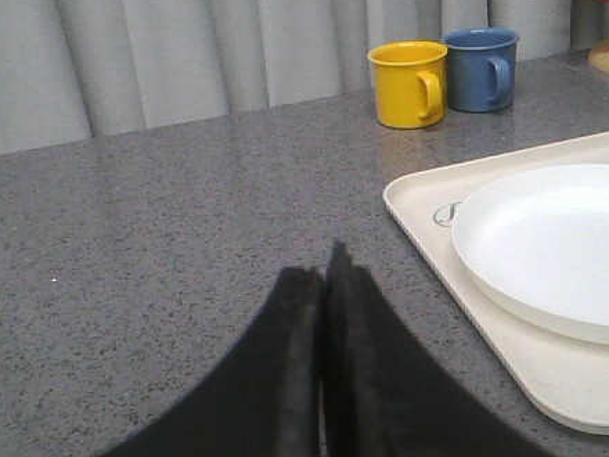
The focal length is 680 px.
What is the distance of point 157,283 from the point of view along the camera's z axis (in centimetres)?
46.4

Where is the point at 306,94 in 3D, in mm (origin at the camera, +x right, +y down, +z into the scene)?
(2, -152, 764)

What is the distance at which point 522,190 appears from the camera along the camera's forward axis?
49.5 centimetres

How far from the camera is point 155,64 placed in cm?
70.4

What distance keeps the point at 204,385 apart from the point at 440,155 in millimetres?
537

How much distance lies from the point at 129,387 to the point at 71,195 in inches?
11.07

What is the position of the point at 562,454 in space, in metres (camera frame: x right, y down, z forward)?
(0.112, 0.098, 0.305)

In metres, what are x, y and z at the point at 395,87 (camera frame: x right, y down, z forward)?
(0.087, -0.134, 0.636)

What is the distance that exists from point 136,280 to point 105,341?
0.207ft

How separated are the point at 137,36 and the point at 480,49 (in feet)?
1.128

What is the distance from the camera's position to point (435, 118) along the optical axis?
65.1 cm

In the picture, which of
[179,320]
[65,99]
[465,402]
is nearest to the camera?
[465,402]

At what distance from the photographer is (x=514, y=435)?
69 millimetres

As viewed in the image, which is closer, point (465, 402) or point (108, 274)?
point (465, 402)

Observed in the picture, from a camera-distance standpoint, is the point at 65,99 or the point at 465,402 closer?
the point at 465,402

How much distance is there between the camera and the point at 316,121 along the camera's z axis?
0.706 m

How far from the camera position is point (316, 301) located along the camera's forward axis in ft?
0.338

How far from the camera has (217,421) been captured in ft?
0.233

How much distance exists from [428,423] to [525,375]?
28.2 centimetres

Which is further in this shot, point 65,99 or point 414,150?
point 65,99

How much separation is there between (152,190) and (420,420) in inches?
21.62

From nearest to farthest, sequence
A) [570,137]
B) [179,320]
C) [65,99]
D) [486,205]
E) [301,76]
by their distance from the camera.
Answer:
[179,320] < [486,205] < [570,137] < [65,99] < [301,76]

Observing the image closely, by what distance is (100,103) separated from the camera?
72.4 centimetres
